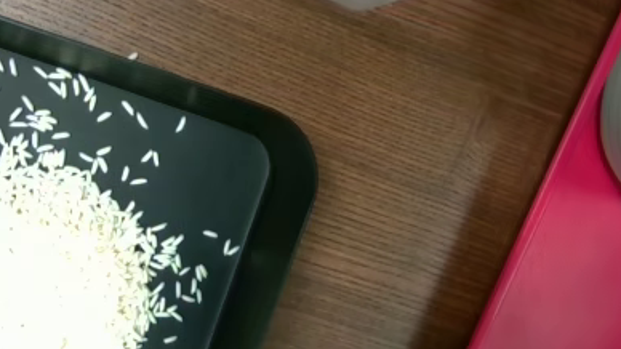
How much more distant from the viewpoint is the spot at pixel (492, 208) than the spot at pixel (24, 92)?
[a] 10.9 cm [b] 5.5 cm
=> [b]
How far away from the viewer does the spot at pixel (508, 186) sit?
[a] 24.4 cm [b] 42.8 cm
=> [a]
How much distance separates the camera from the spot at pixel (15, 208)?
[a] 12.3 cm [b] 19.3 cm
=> [b]
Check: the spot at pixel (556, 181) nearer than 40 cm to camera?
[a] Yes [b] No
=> [a]
